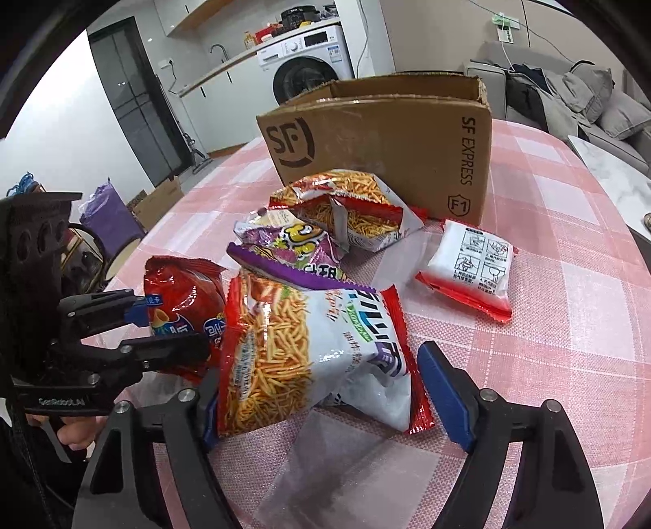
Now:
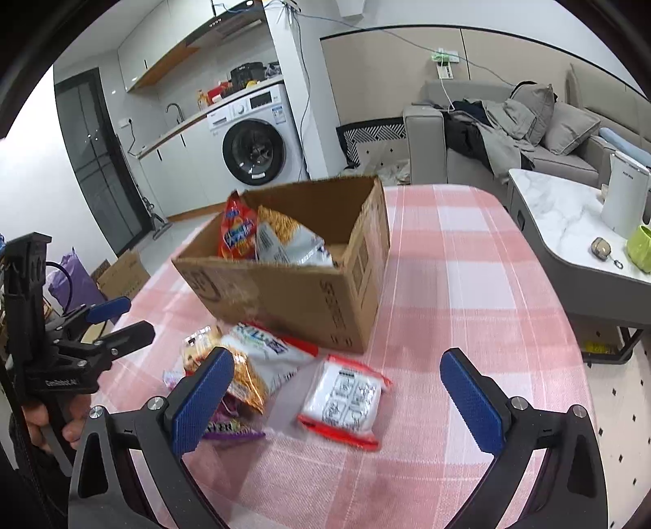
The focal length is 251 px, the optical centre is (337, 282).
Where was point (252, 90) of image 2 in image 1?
[307, 30]
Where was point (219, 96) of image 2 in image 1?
[269, 35]
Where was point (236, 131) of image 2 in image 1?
[288, 67]
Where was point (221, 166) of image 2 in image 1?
[270, 100]
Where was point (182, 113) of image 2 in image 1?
[226, 54]
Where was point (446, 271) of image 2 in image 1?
[535, 181]
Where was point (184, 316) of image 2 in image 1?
[247, 200]
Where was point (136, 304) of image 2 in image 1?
[184, 201]
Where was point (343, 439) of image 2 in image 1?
[475, 305]
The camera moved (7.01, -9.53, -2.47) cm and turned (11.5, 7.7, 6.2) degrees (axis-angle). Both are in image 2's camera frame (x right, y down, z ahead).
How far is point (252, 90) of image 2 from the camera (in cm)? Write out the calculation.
Match in image 1: (307, 30)
Lens distortion: too large to triangulate
Depth by eye: about 153.8 cm
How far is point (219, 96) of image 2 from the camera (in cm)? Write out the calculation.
Match in image 1: (269, 35)
Lens distortion: too large to triangulate
Depth by eye: about 174.1 cm
